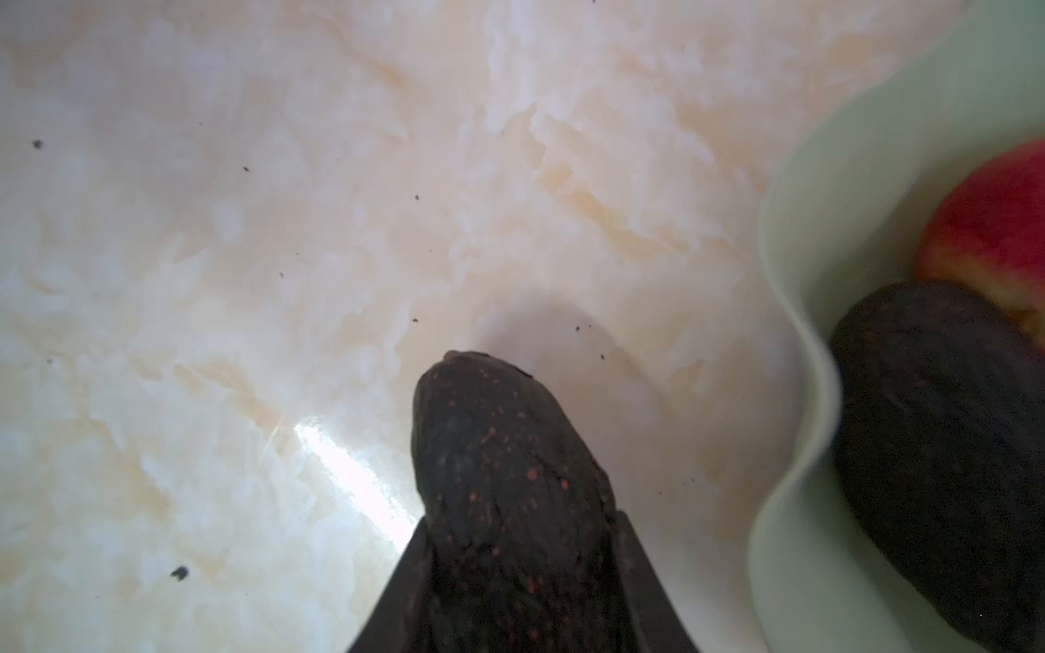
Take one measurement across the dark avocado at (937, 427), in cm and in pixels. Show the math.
Physical size: about 8.2 cm
Endpoints: (937, 281), (937, 610)
Apparent size = 610 - 281 = 329 px
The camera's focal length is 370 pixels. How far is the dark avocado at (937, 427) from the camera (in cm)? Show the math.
Depth = focal length * physical size / apparent size = 370 * 8.2 / 329 = 9.2 cm
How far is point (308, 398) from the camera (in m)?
0.140
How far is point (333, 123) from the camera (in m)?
0.148
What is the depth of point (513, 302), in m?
0.139
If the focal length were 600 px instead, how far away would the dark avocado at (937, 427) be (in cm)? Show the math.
Depth = focal length * physical size / apparent size = 600 * 8.2 / 329 = 15.0 cm
